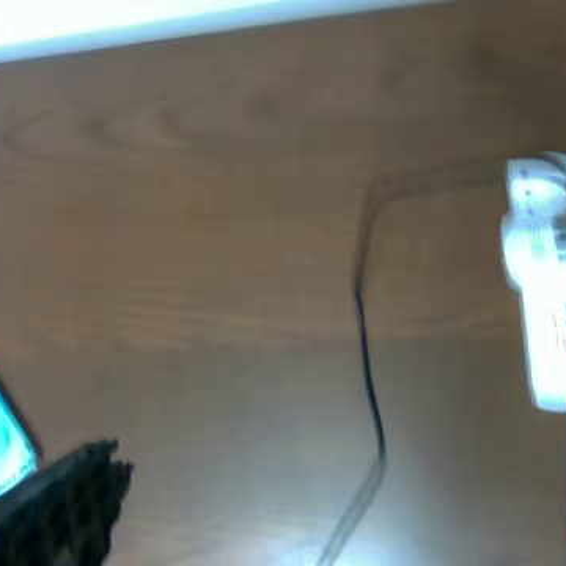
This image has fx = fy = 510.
Measure the sideways offset of the white adapter located at [549, 246] from the jaws. Use mm.
Answer: 157 mm right
With 500 mm more along my pointing direction, would I still be short of the white adapter located at [549, 246]? (yes/no)
Answer: no
